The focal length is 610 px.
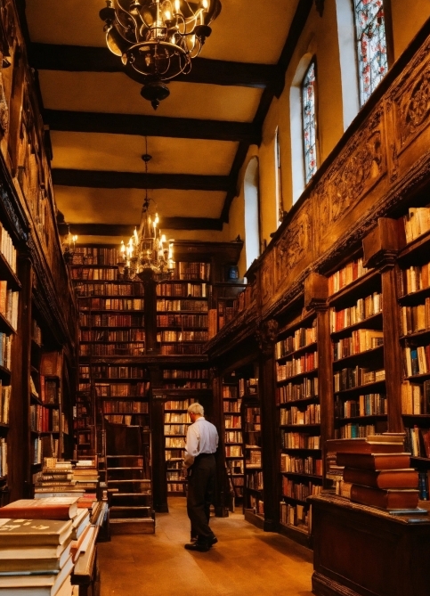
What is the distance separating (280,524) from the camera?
7.10 meters

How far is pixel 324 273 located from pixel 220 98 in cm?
479

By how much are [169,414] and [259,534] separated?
4.95 metres

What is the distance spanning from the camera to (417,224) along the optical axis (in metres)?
4.13

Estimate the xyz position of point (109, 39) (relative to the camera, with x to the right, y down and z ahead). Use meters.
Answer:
(-0.75, -1.83, 4.39)

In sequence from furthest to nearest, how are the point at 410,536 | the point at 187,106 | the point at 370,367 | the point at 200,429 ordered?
the point at 187,106 → the point at 200,429 → the point at 370,367 → the point at 410,536

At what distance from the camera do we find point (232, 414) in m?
10.9

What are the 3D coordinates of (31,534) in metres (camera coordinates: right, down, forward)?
(-0.46, 0.59, 1.48)

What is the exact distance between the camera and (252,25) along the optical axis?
8.05 m

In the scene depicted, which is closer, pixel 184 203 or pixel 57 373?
pixel 57 373

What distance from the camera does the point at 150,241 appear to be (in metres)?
7.73

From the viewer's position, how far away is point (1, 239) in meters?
3.95

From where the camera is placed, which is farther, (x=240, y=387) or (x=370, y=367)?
(x=240, y=387)

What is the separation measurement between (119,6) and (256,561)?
4636mm

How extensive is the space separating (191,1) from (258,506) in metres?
6.17

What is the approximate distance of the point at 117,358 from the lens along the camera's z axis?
1143 centimetres

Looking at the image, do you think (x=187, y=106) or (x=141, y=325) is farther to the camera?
(x=141, y=325)

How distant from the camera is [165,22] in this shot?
14.3ft

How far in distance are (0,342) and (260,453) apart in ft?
17.0

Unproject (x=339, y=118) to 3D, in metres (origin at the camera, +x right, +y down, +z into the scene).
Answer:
(1.29, -1.87, 6.43)

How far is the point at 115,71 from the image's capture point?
850cm

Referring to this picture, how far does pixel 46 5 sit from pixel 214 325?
5.35 metres

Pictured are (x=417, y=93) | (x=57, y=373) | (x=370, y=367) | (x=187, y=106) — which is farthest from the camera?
(x=187, y=106)
